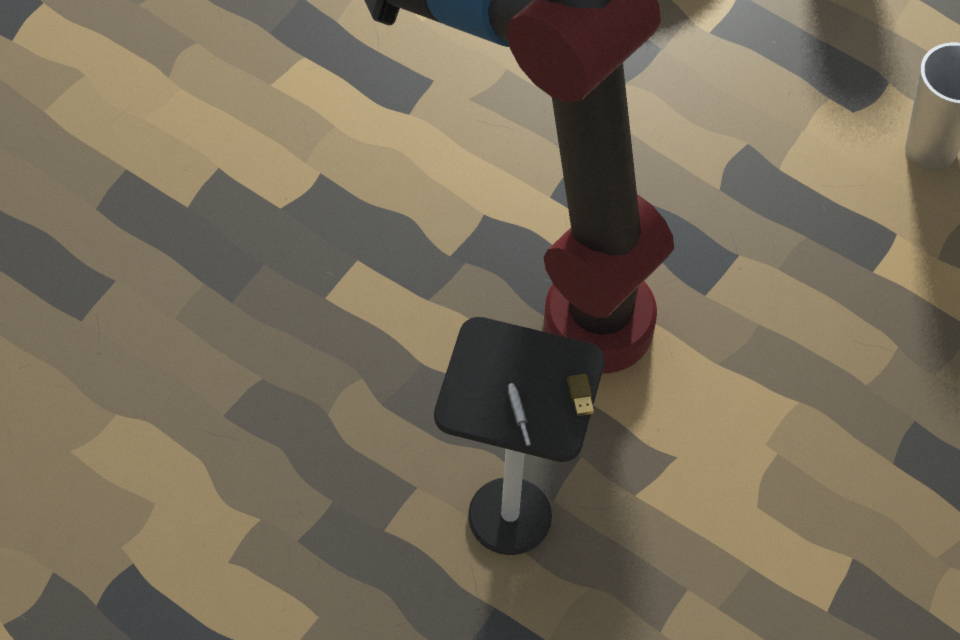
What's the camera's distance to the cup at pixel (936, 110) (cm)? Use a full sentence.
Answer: The cup at pixel (936, 110) appears at a camera distance of 170 cm.
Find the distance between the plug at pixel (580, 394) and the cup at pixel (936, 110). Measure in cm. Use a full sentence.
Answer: Between the plug at pixel (580, 394) and the cup at pixel (936, 110), the distance is 50 cm.
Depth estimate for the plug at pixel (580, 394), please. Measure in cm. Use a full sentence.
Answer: The scene depth at the plug at pixel (580, 394) is 139 cm.
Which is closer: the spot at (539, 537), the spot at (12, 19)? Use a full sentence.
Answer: Of the spot at (539, 537) and the spot at (12, 19), the one in front from the camera's view is the spot at (539, 537).
